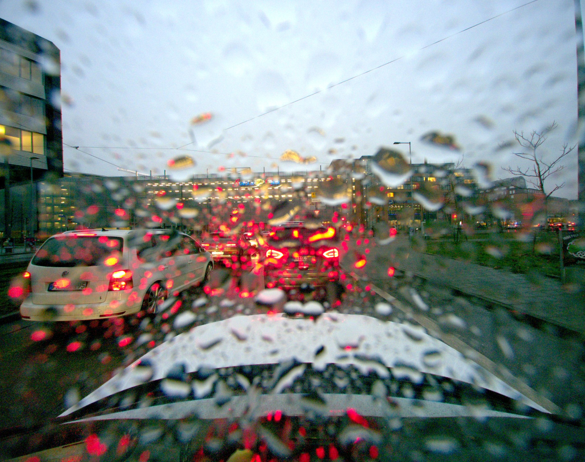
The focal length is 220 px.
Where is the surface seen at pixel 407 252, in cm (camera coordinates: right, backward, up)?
(605, -1199, -120)

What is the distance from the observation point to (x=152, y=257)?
3.98 meters

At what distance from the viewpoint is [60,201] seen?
262 feet

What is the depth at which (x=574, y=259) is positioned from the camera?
503cm

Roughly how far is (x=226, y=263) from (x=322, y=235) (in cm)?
644

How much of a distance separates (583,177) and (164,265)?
9.26 metres

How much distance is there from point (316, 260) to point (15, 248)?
28869 mm

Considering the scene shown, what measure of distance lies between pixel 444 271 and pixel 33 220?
32.6 m

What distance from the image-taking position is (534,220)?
56.7 m

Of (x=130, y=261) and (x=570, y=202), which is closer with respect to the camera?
(x=130, y=261)

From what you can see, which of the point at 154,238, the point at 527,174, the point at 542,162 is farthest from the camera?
the point at 527,174

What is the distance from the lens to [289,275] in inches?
188

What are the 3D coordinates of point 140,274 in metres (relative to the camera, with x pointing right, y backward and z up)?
(-2.62, -3.69, -0.75)

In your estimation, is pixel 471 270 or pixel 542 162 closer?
pixel 471 270

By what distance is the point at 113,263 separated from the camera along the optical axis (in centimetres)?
344

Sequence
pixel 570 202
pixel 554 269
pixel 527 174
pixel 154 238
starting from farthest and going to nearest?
pixel 527 174 → pixel 554 269 → pixel 570 202 → pixel 154 238

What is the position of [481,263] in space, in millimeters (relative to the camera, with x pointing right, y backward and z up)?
(6569, -7798, -1172)

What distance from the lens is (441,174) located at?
1571 centimetres

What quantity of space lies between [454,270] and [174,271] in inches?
315

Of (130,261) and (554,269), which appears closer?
(130,261)

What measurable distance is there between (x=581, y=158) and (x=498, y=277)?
3198mm

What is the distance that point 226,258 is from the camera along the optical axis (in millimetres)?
9935

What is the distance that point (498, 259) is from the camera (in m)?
8.23
